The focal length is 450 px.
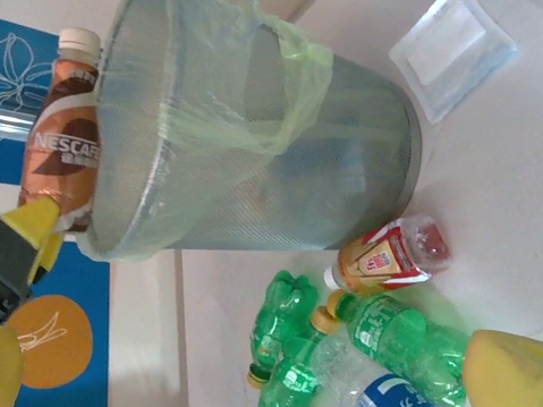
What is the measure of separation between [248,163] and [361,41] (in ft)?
1.026

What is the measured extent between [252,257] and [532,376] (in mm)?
628

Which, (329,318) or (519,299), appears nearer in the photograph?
(519,299)

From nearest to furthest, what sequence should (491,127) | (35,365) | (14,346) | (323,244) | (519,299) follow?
(14,346) < (519,299) < (491,127) < (323,244) < (35,365)

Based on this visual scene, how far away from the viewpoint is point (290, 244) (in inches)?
17.51

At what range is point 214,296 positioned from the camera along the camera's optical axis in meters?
0.784

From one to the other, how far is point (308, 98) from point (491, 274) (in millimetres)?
215

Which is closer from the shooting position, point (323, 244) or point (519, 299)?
point (519, 299)

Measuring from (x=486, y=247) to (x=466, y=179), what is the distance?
64 millimetres

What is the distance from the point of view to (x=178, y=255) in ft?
3.075

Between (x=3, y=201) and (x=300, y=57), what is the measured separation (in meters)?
0.707

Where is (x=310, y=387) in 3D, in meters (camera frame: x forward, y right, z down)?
(0.499, 0.042, 0.202)

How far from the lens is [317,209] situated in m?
0.410

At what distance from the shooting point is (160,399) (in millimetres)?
858

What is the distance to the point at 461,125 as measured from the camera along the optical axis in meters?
0.430

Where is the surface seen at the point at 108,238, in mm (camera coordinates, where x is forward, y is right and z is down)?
(420, -158, 34)

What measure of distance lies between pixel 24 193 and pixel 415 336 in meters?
0.338

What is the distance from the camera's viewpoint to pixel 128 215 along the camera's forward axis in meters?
0.467

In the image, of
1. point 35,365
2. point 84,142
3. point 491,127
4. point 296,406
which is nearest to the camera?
point 84,142

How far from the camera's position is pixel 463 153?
42.7cm

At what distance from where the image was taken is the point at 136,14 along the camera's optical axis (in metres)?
0.440

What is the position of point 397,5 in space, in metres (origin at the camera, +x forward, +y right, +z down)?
(0.513, 0.143, -0.227)

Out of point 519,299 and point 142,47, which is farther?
point 142,47
